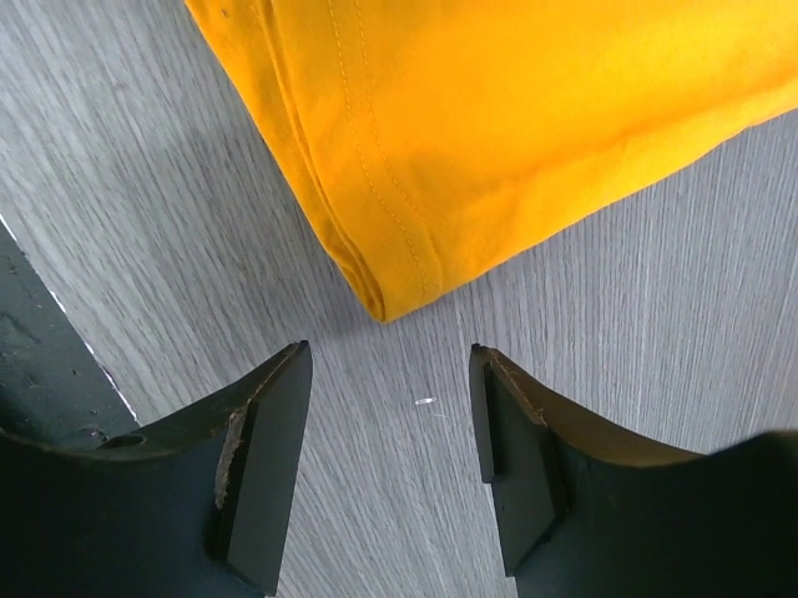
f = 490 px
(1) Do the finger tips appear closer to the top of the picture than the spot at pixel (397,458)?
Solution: Yes.
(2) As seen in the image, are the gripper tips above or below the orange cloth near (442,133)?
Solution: Below.
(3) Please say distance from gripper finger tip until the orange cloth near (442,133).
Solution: 0.067 m.
